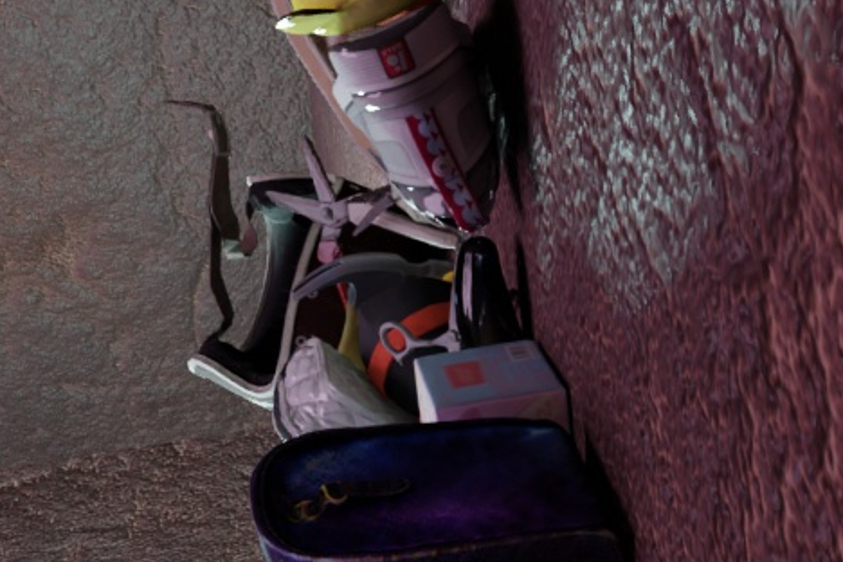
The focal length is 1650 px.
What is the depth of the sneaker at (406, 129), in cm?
102.7
